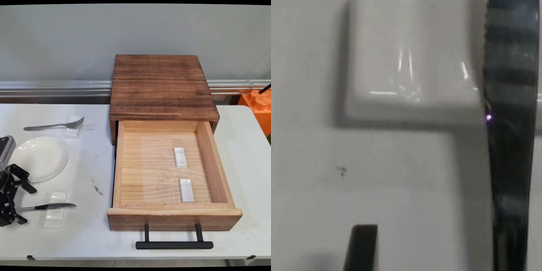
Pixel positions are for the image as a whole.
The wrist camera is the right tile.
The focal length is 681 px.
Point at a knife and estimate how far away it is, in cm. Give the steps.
Location: (513, 101)
Edge pixels: (488, 135), (534, 136)
Size in pixels = √((534 − 488)² + (136 − 135)²) = 46 px
Actual size ≈ 1.5 cm
Depth = focal length × actual size / size in pixels = 681 × 1.5 / 46 = 22.2 cm
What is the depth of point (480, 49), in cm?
22.5
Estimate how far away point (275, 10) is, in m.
0.24
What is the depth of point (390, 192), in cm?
23.0
